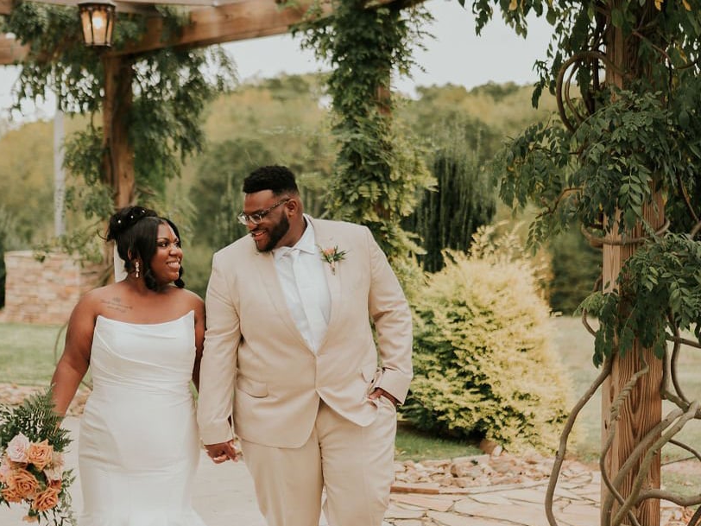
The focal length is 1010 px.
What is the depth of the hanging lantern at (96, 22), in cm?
771.5
